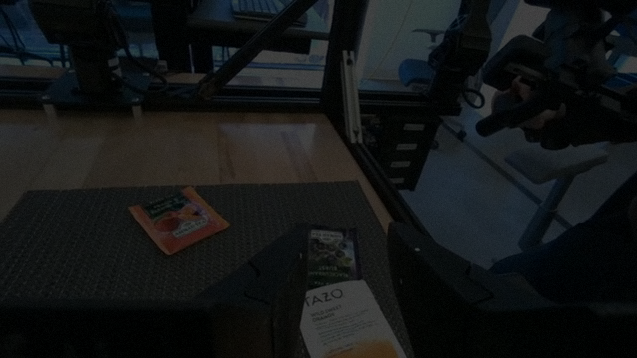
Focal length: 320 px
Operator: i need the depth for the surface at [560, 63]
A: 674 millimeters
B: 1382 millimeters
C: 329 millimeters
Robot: C
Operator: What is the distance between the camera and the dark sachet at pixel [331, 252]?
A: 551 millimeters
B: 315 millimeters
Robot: B
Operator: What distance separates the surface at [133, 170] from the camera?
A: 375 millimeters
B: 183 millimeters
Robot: A
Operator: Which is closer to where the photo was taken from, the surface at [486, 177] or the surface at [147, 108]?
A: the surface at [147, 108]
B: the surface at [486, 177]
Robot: A
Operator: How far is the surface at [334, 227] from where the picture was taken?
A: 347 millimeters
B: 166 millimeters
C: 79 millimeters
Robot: A
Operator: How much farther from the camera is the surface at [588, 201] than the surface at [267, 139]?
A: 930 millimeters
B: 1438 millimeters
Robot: B
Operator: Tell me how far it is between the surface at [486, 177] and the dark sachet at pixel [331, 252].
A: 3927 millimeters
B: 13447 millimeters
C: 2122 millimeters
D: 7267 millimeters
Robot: C
